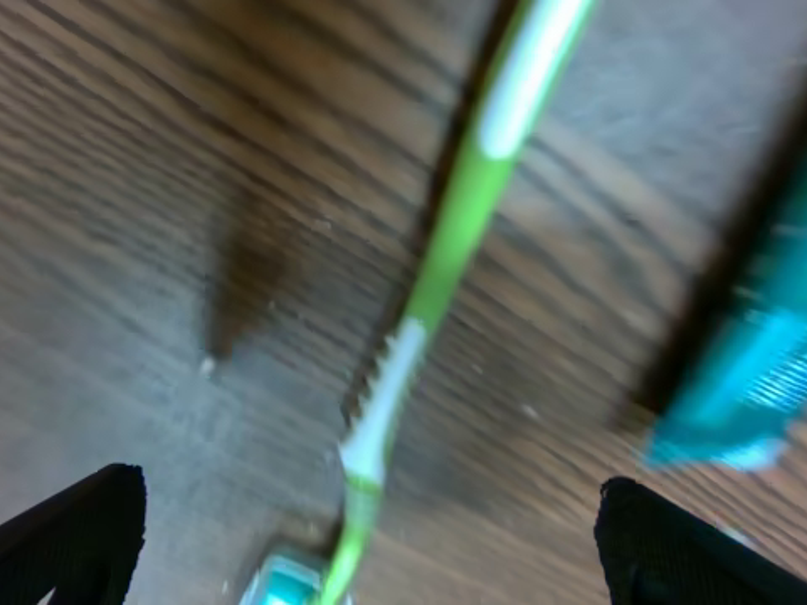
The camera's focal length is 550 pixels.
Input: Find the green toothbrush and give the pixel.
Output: [459, 236]
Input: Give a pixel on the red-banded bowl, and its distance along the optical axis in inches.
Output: I'd need a view that shows the red-banded bowl, and this one doesn't.
